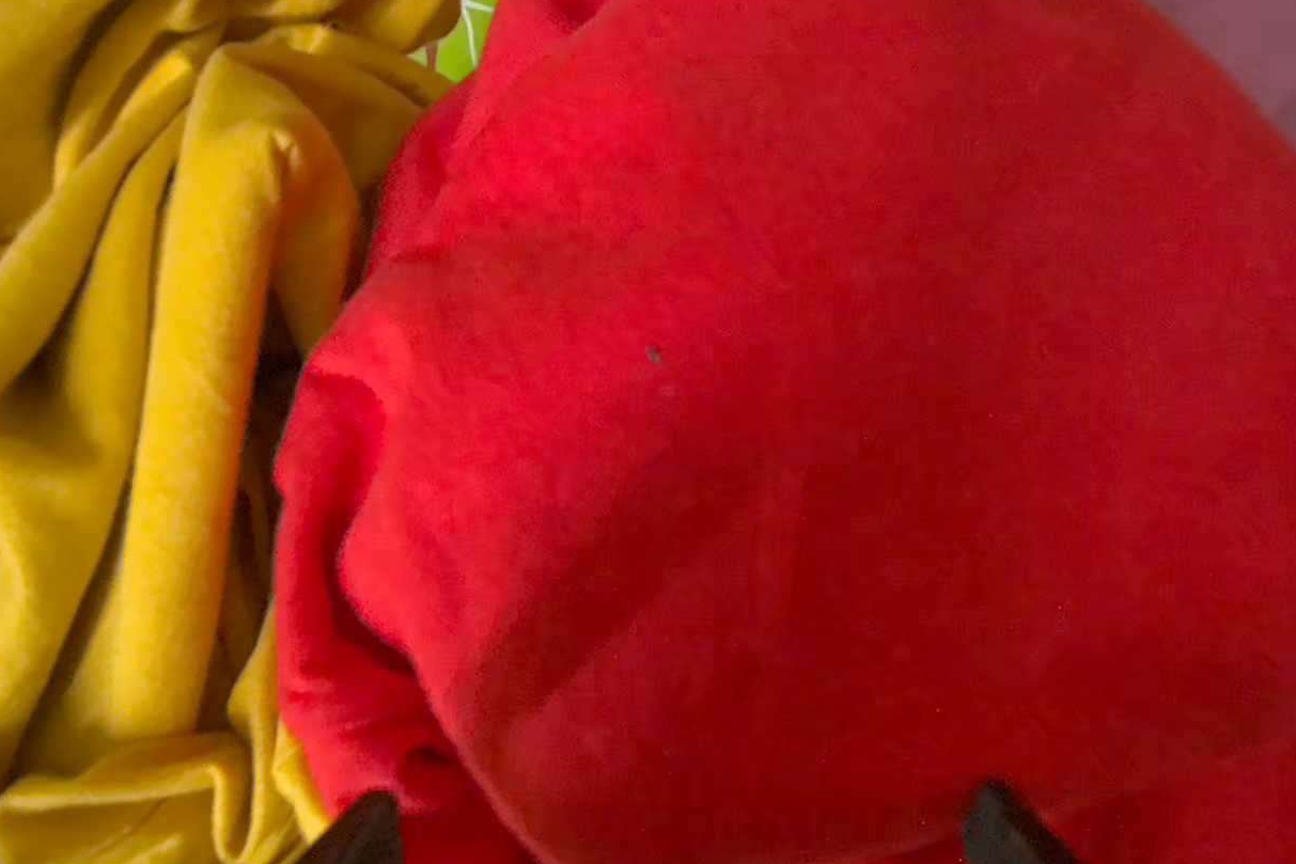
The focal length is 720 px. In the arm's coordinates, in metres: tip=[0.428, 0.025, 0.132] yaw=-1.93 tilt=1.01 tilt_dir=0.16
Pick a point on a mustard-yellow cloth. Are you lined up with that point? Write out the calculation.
Mustard-yellow cloth: at (106, 116)
Going straight down, the gripper lands at: (670, 831)
Error right in the image ≈ -0.104 m
Error up in the image ≈ 0.123 m
Image right, in the arm's axes = (cos(yaw), sin(yaw)) = (cos(-1.93), sin(-1.93)) = (-0.352, -0.936)
Image up, in the arm's axes = (-sin(yaw), cos(yaw)) = (0.936, -0.352)
Move = error right × image right + error up × image up = -0.104 × (-0.352, -0.936) + 0.123 × (0.936, -0.352) = (0.152, 0.054) m
Target = tip + move = (0.428, 0.025) + (0.152, 0.054) = (0.580, 0.079) m
Distance to move = √(0.152² + 0.054²) = 0.161 m
Lined up (within 0.02 m)? 0.161 ≥ 0.02, so no
